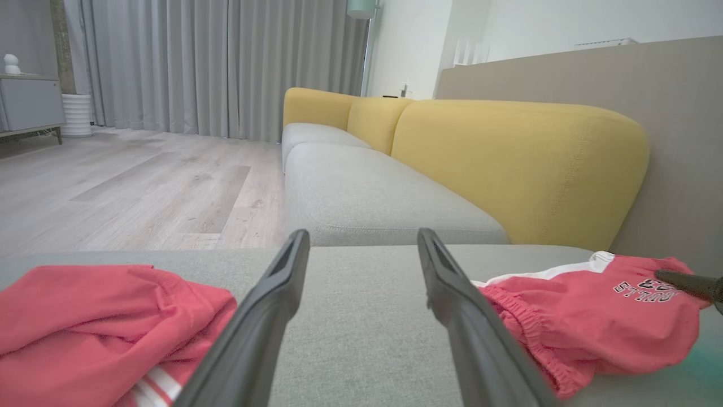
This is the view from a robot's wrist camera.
What's the range from the camera to the yellow backrest seen at [508, 157]? Use centimetres.
Answer:
81.9 centimetres
Seen from the camera, which is farther off, point [552, 323] or point [373, 62]?
Answer:
Point [373, 62]
Length of the straight line joining the yellow backrest seen at [508, 157] and point [373, 62]? Use centimetres.
Answer:
269.7 centimetres
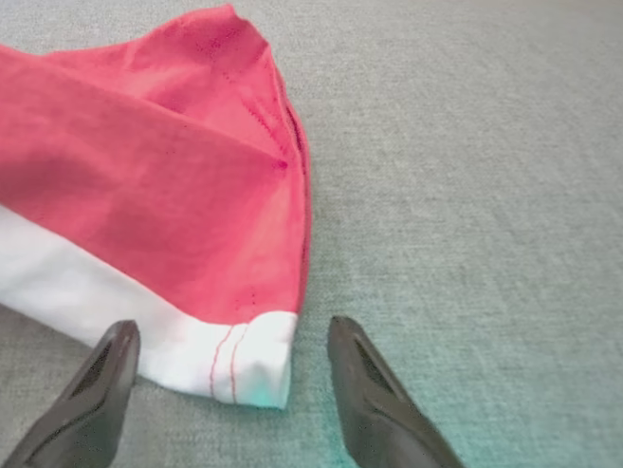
What's the range from the camera to point [586, 79]? Use centimetres.
Answer:
24.0 centimetres
Seen from the camera, which is farther off, the garment seen at [239, 362] or point [616, 134]?
Answer:
Point [616, 134]
Length of the straight line joining point [286, 458] and the garment seen at [239, 362]? Use centimetres.
Answer:
2.4 centimetres
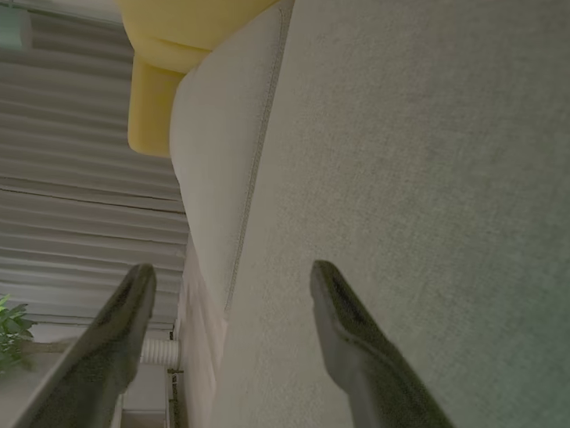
What's the range from the camera to the grey pleated curtain seen at [63, 166]? Use centimetres.
Answer:
331.4 centimetres
Seen from the camera, which is farther off, point [359, 203] or point [512, 253]?
Answer:
Point [359, 203]
Length of the straight line joining the grey pleated curtain seen at [63, 166] and point [359, 203]? Use centimetres.
Answer:
374.9 centimetres
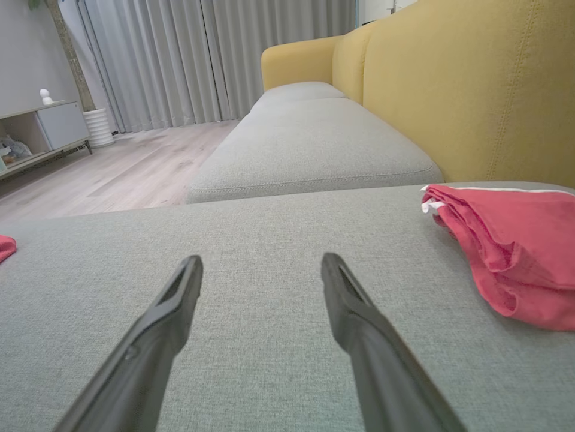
What's the range from the camera to point [344, 382]? Use centimetres.
Answer:
17.3 centimetres
Seen from the camera, which is farther off, point [544, 60] or point [107, 289]?
Answer:
Point [544, 60]
Length of the straight line joining point [107, 289] and point [381, 24]? Use centimetres.
Answer:
142.3 centimetres
